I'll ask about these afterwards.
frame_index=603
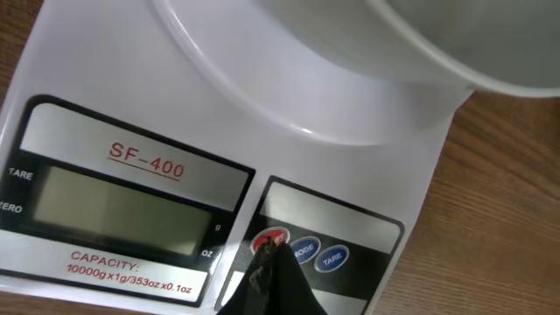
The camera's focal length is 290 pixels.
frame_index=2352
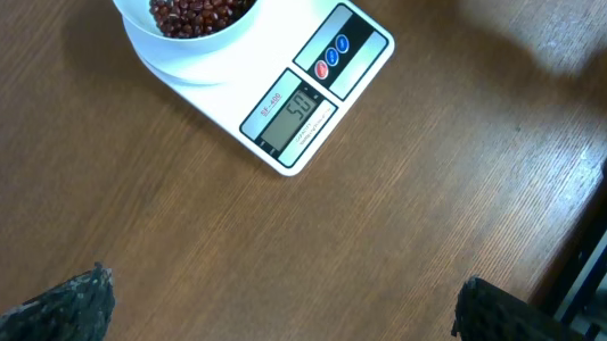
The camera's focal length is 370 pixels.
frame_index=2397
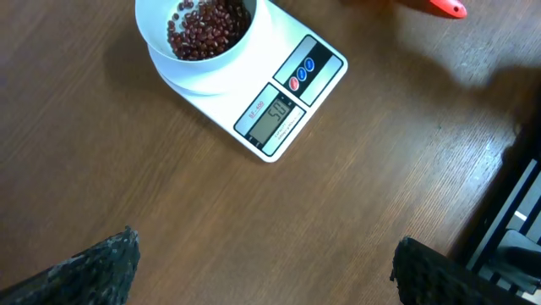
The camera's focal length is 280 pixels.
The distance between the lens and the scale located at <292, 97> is 31.7 cm.
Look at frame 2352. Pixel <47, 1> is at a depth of 34.7 cm.
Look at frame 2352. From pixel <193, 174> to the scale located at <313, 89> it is 13.0 cm.
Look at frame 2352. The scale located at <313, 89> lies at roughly 31.3 cm from the camera.
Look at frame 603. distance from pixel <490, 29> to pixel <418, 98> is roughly 2.9 cm
